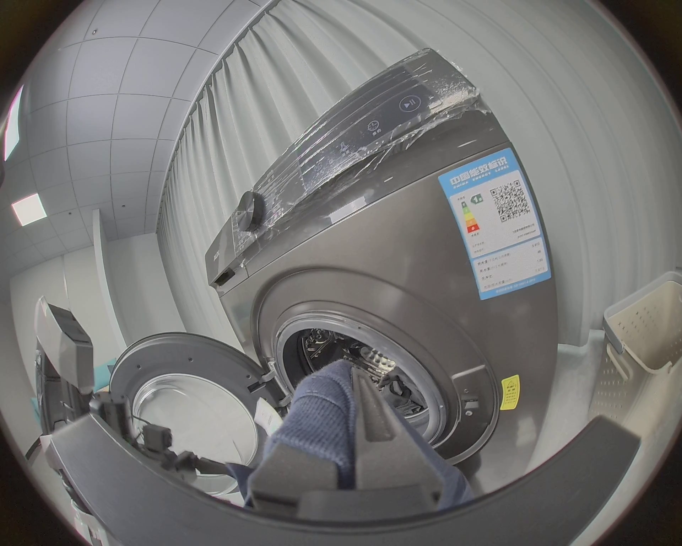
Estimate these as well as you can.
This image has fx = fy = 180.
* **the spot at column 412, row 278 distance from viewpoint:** 0.170 meters.
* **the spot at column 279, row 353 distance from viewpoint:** 0.336 meters.
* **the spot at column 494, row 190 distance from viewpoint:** 0.114 meters.
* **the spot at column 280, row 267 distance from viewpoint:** 0.261 meters.
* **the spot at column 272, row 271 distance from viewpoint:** 0.272 meters.
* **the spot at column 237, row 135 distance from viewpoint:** 0.964 meters.
